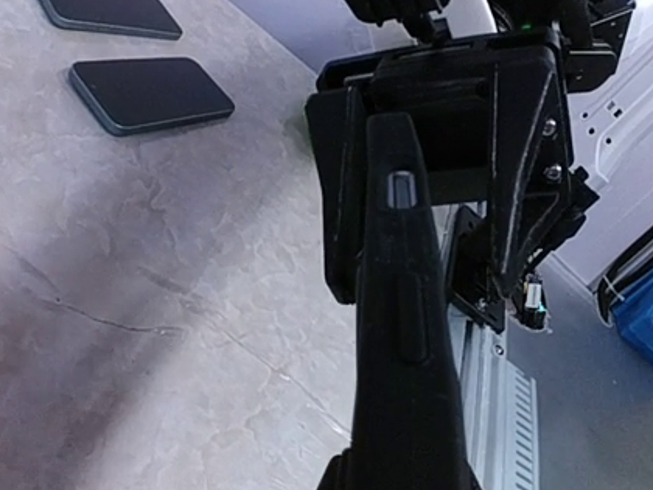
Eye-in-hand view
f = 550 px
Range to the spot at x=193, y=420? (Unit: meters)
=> 0.252 m
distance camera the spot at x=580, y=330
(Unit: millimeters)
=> 625 mm
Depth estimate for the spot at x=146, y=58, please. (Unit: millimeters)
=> 416 mm
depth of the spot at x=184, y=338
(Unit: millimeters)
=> 282 mm
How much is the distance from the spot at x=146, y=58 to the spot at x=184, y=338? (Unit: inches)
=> 9.9 in
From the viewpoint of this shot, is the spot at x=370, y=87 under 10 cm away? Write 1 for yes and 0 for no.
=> 0
